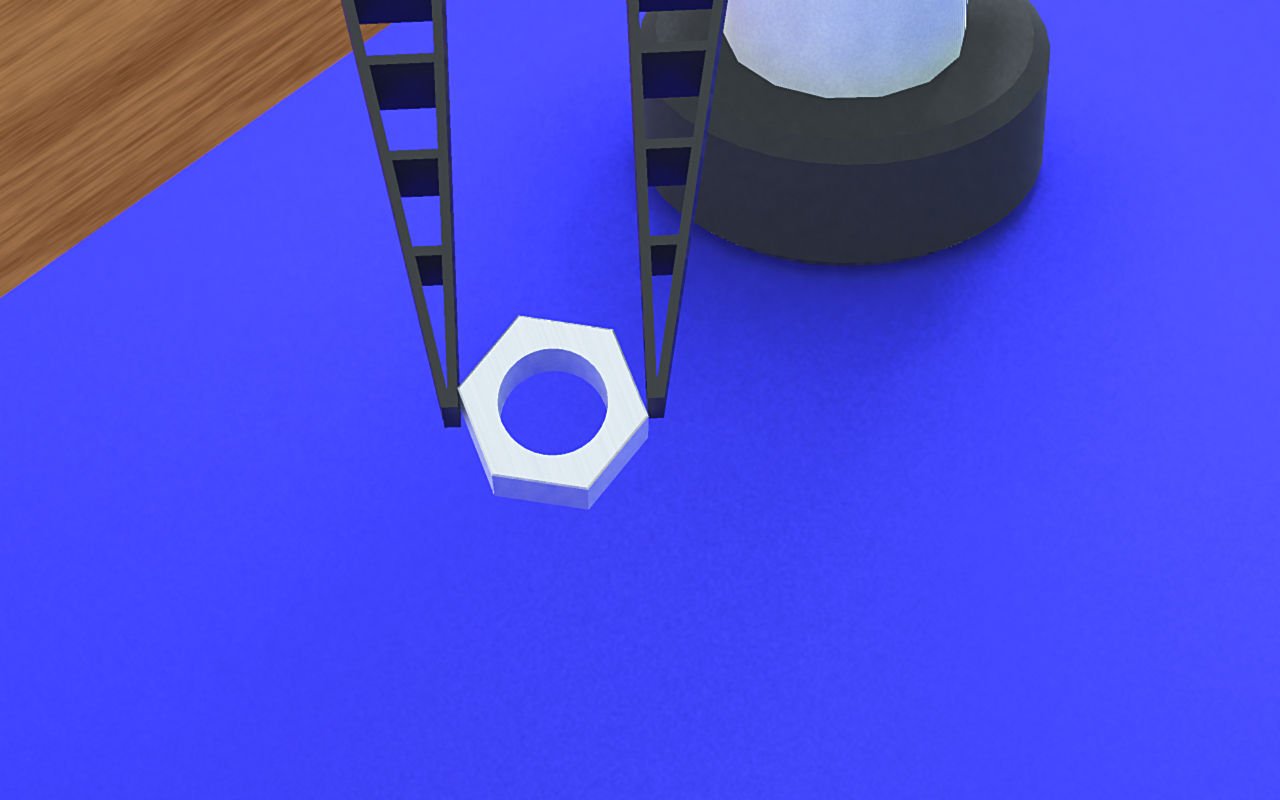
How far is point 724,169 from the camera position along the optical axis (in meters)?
0.966

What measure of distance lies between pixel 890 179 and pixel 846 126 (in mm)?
15

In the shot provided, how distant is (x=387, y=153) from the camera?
2.203 ft

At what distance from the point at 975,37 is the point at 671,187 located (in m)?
0.077

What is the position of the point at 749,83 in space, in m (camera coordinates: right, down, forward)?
(0.024, -0.071, 0.971)

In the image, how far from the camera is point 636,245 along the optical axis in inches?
38.68

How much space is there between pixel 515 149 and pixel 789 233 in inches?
3.09

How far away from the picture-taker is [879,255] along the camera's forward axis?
97.0 centimetres

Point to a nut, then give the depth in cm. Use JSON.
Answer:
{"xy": [548, 353], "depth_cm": 67.0}

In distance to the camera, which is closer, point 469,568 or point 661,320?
point 469,568

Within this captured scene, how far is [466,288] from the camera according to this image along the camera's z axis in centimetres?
97.0

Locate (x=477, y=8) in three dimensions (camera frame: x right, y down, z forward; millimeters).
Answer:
(-40, -95, 1057)

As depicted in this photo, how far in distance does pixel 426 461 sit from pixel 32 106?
1.839 feet

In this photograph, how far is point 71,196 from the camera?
4.878 feet

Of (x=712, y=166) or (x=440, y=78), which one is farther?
(x=712, y=166)

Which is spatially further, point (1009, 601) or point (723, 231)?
point (723, 231)

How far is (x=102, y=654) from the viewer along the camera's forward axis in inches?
34.49

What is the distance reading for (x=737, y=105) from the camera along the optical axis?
965mm
